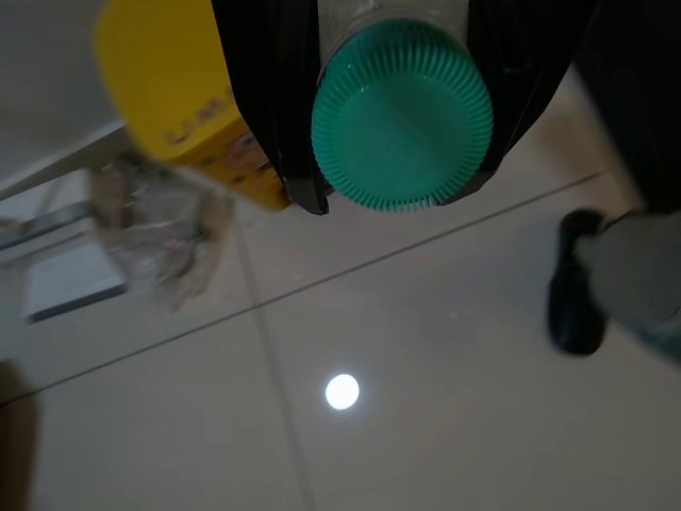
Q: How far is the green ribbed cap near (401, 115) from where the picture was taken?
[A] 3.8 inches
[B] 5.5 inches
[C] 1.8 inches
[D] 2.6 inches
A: D
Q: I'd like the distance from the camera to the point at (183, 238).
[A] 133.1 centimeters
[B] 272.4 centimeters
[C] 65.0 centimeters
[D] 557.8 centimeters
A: C
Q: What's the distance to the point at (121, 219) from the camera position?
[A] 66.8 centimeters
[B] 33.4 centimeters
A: A
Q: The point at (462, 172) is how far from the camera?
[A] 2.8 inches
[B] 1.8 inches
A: A
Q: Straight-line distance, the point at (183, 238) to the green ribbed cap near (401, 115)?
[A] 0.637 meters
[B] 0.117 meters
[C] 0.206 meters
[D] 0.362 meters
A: A
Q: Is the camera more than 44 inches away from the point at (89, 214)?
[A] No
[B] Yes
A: A
